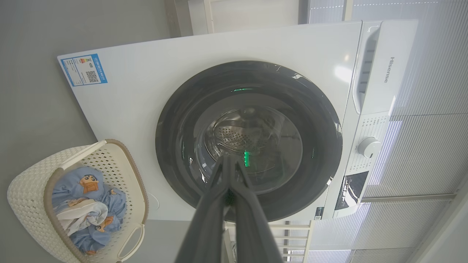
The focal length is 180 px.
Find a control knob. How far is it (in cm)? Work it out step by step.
Location: (369, 147)
Opposite edges: (363, 155), (375, 138)
Span in the image = √((375 − 363)² + (155 − 138)²) = 21 px
Actual span ≈ 5.3 cm
Distance = focal length × actual span ÷ span in the image = 180 × 5.3 ÷ 21 = 45.4 cm
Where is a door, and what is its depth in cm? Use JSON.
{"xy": [175, 146], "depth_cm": 48.0}
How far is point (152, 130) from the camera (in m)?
0.497
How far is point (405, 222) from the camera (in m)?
2.034
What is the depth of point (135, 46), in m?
0.394
